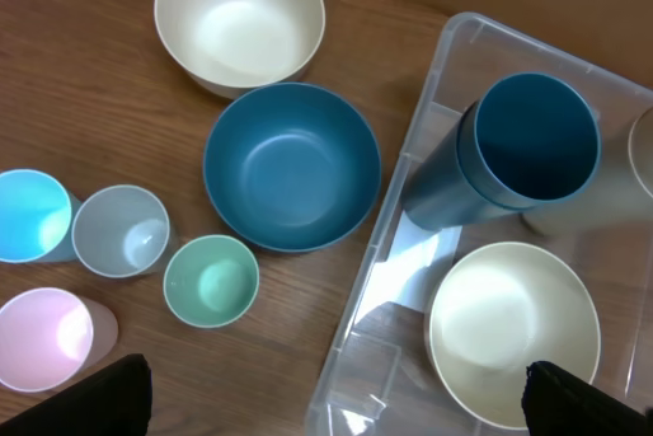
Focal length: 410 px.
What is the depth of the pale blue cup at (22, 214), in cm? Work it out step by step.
True span ~ 8.0 cm
Opposite edges: (22, 169), (22, 262)
Span in pixels = 262 - 169 = 93 px
Distance = focal length * true span / span in pixels = 410 * 8.0 / 93 = 35.3 cm
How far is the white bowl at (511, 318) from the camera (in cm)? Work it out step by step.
True span ~ 16.8 cm
Opposite edges: (443, 379), (579, 282)
Span in pixels = sqrt((579 - 443)**2 + (379 - 282)**2) = 167 px
Distance = focal length * true span / span in pixels = 410 * 16.8 / 167 = 41.2 cm
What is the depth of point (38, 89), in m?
0.432
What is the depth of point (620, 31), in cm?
46.3
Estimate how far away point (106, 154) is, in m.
0.429
